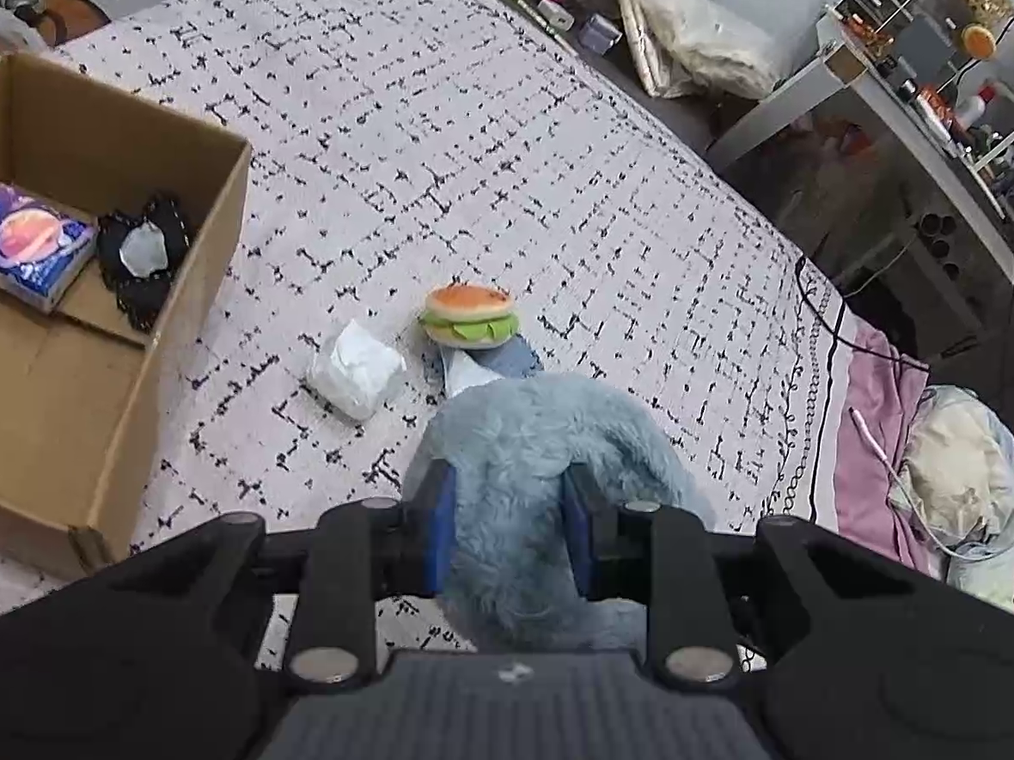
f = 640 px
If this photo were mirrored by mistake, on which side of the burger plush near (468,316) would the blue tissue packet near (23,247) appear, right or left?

Right

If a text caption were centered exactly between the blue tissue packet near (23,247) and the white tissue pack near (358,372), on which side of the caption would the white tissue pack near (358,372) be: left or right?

Right

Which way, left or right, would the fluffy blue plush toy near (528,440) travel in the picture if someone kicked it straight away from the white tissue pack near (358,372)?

Right

